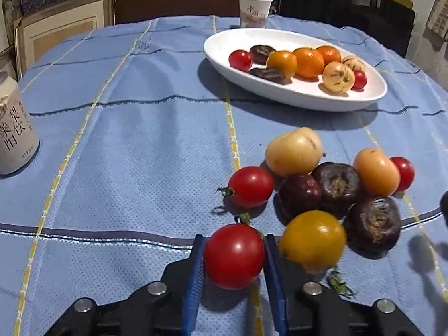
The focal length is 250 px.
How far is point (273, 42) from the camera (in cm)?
37.0
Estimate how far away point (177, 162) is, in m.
0.192
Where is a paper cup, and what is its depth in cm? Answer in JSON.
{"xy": [255, 11], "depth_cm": 41.0}
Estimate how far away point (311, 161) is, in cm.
16.4
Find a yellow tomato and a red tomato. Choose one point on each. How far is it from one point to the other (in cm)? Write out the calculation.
Yellow tomato: at (313, 242), depth ≈ 12.4 cm
Red tomato: at (234, 256), depth ≈ 10.5 cm
Difference in the image plane ≈ 4.2 cm
Depth difference = 12.4 − 10.5 = 1.9 cm
Straight-line distance = √(difference in the image plane² + depth difference²) = √(4.2² + 1.9²) = 4.6 cm
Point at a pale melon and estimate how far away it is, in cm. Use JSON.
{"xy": [293, 152], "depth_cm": 16.2}
